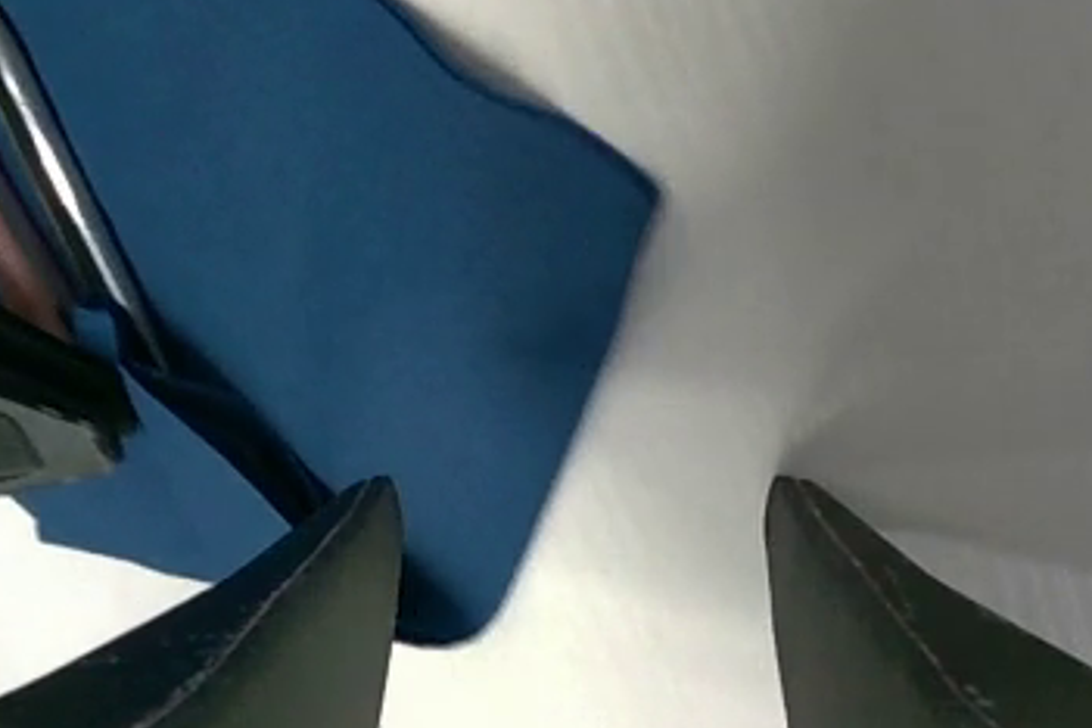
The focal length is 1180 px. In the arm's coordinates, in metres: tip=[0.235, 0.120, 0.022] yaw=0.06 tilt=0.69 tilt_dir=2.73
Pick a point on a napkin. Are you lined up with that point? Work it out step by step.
Napkin: pixel (278, 138)
Where the gripper would land if lowered vertically: (694, 397)
Error right in the image: about -0.069 m
Error up in the image: about 0.027 m
Image right, in the arm's axes = (cos(yaw), sin(yaw)) = (cos(0.06), sin(0.06)) = (0.998, 0.060)
Image up, in the arm's axes = (-sin(yaw), cos(yaw)) = (-0.060, 0.998)
Move = error right * image right + error up * image up = -0.069 * (0.998, 0.060) + 0.027 * (-0.060, 0.998) = (-0.070, 0.023) m
Target = tip + move = (0.235, 0.120) + (-0.070, 0.023) = (0.165, 0.143) m
Length of the move = sqrt((-0.070)^2 + 0.023^2) = 0.074 m
Lined up (within 0.02 m)? 0.074 >= 0.02, so no
